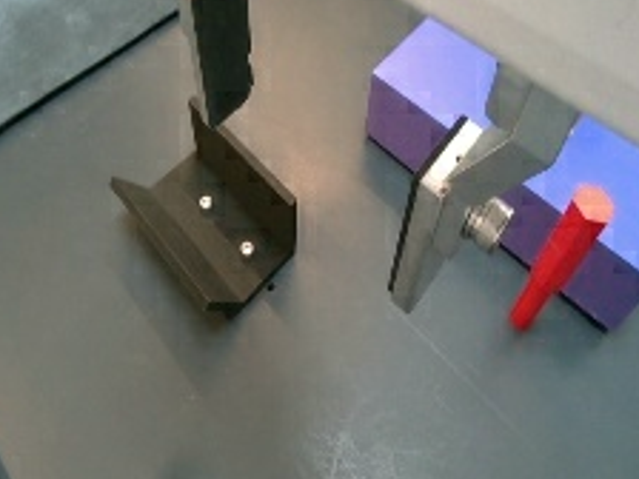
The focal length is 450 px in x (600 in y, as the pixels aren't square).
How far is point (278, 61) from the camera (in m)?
0.463
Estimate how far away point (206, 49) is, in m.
0.155
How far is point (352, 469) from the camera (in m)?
0.287
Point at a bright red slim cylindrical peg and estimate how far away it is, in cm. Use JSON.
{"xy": [589, 212], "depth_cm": 24.7}
